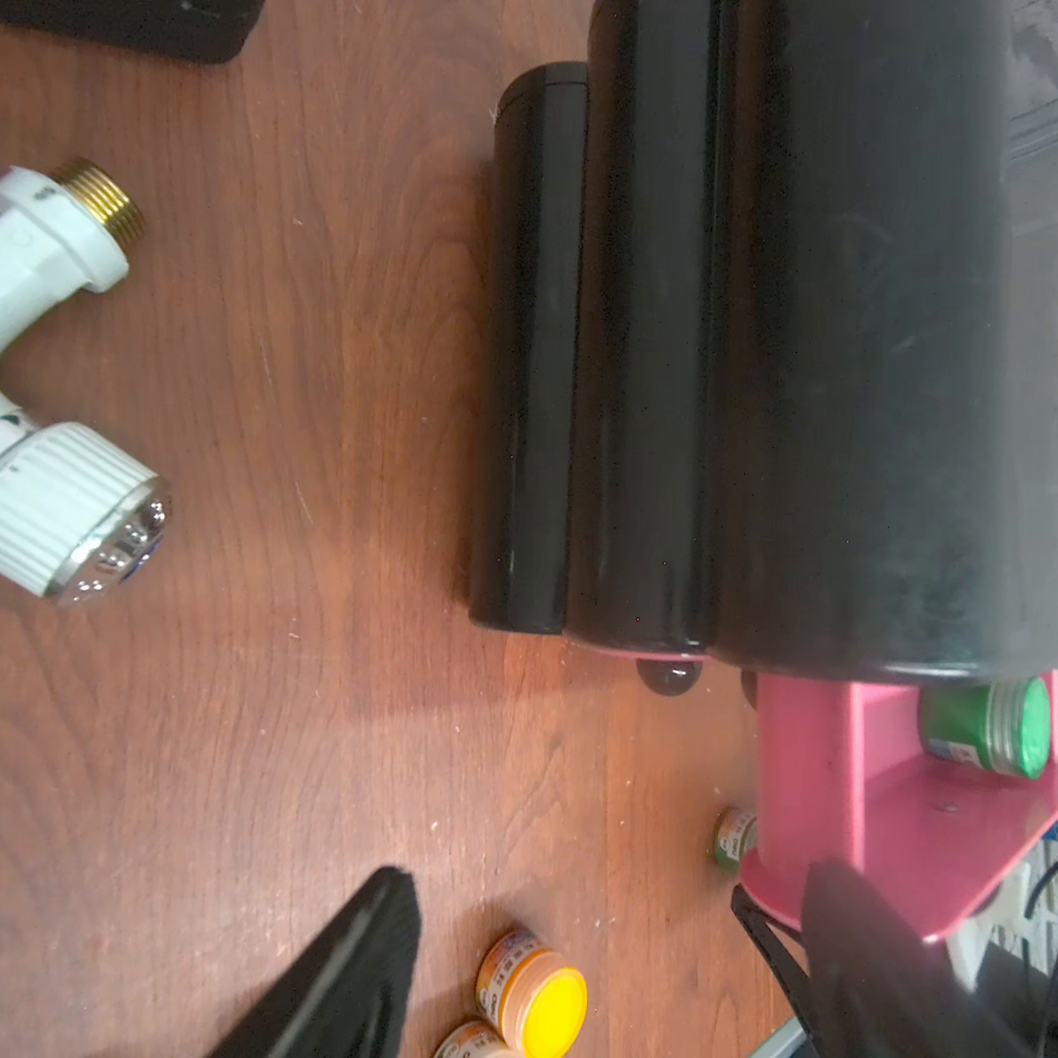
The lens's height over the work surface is 22.1 centimetres.
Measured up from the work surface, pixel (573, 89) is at 5.7 centimetres.
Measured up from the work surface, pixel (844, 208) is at 16.4 centimetres.
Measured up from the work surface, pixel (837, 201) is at 16.3 centimetres.
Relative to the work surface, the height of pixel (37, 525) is 3.5 centimetres.
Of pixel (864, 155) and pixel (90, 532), pixel (90, 532) is lower.
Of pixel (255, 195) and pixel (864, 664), pixel (255, 195) is lower.
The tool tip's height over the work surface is 15.1 centimetres.
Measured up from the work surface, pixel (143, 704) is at 0.0 centimetres.
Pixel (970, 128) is 18.2 centimetres above the work surface.
